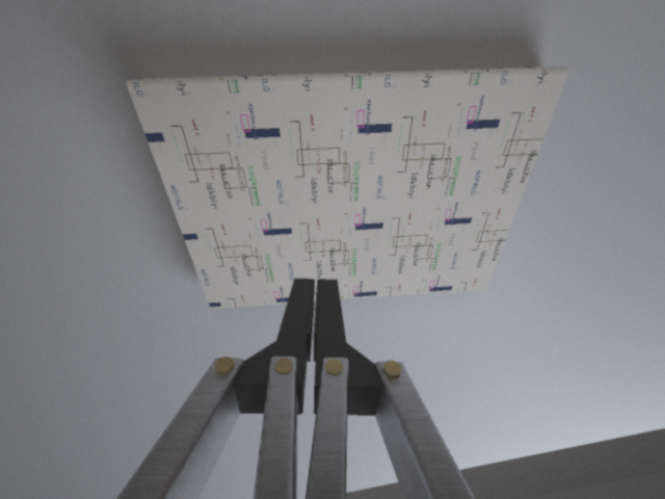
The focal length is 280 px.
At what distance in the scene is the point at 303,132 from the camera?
0.448ft

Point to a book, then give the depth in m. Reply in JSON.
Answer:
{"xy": [346, 175], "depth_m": 0.150}

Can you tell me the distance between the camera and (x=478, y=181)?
158 millimetres

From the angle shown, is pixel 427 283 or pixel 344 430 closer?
pixel 344 430

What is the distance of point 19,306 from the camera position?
0.677 feet

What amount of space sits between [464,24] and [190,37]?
13.0 cm

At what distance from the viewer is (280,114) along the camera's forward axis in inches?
5.18

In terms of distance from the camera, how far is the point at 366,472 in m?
0.44

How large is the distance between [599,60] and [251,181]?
0.637 ft

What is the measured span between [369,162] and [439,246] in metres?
0.07

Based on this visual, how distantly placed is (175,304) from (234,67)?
172 mm

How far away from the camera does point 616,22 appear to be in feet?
0.45

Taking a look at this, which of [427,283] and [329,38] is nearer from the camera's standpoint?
[329,38]

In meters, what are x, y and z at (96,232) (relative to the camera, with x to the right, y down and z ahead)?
(-0.152, -0.011, 0.178)

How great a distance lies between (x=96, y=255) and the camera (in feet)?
0.62

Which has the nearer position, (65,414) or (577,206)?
(577,206)

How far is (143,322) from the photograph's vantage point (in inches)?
8.86

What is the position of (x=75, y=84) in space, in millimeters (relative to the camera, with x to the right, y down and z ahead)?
(-125, -80, 135)
